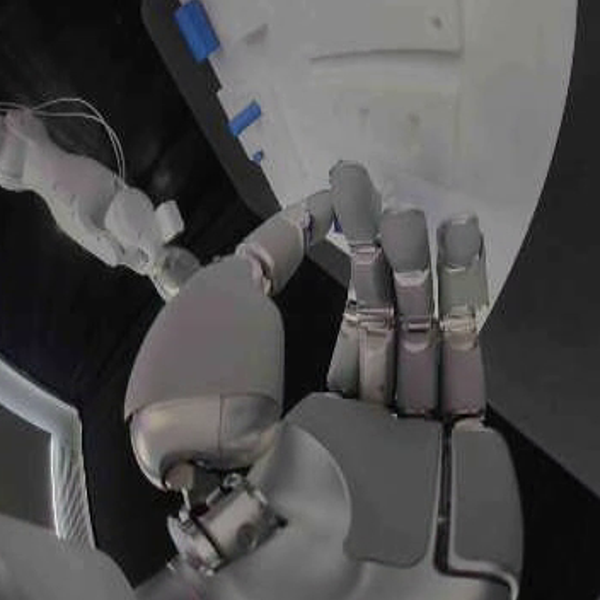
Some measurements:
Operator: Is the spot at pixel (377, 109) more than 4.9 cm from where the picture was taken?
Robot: Yes.
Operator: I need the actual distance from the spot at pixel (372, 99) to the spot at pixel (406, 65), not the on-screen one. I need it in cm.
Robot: About 3.2 cm.
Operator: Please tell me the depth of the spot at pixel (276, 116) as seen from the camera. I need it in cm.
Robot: About 21.1 cm.
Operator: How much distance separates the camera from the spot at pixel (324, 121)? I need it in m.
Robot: About 0.170 m.
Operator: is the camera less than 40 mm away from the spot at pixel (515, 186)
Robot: No.
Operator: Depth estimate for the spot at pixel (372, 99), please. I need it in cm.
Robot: About 11.9 cm.
